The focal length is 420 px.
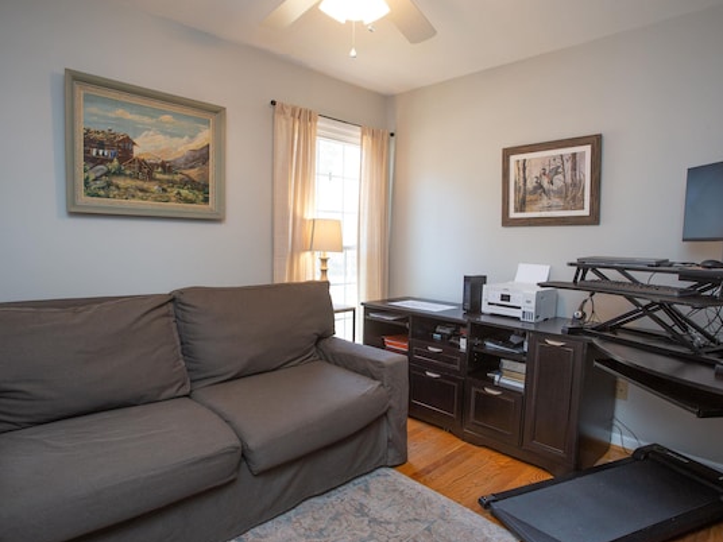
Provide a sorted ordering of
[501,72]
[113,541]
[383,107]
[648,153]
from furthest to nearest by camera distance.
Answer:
[383,107] → [501,72] → [648,153] → [113,541]

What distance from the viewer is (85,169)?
7.71 feet

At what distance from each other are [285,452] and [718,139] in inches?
103

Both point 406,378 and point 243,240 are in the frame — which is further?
point 243,240

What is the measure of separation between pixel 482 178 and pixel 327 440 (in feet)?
7.11

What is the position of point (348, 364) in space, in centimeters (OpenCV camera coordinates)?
(-7, 53, 241)

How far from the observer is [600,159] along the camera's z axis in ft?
8.23

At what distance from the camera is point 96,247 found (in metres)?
2.43

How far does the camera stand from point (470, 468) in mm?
2261

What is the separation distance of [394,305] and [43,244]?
2.04 metres

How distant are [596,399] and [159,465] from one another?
2.13m

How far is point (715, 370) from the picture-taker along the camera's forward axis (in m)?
1.48

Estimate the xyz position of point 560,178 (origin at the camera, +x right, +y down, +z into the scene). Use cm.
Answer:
(129, -60, 268)

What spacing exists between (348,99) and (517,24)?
1461mm

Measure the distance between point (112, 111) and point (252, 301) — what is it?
128cm

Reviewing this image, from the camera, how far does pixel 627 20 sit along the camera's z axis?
2295 millimetres

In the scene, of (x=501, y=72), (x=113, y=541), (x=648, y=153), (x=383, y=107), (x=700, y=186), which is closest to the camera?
(x=113, y=541)

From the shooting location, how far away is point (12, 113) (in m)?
2.18

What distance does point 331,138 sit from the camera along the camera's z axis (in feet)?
11.1

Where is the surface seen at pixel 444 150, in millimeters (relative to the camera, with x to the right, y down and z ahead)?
(668, -961, 3357)

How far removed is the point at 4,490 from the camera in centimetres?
129

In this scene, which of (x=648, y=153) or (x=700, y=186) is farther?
(x=648, y=153)

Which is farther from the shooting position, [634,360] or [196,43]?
[196,43]
